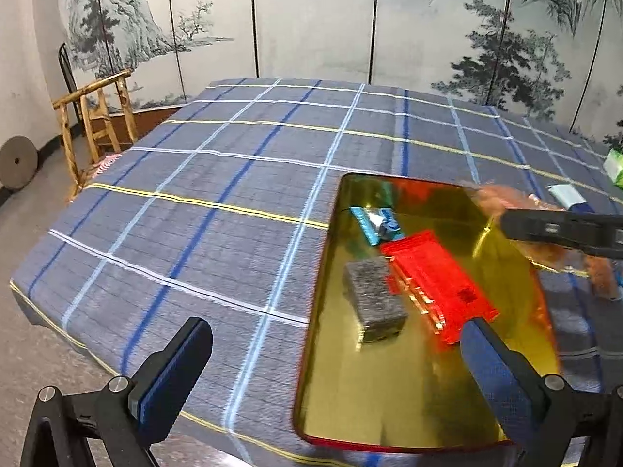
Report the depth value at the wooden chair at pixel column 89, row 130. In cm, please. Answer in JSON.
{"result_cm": 90.7}
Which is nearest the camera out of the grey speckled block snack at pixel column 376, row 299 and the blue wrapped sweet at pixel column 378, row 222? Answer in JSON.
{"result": "grey speckled block snack"}
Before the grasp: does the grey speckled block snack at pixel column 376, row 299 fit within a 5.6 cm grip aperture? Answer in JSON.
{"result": true}
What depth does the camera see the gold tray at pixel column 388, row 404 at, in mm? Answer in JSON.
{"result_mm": 185}
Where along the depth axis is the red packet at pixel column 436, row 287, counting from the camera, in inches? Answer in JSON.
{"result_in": 9.4}
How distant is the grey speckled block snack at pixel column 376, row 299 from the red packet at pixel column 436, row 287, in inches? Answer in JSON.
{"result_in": 2.3}
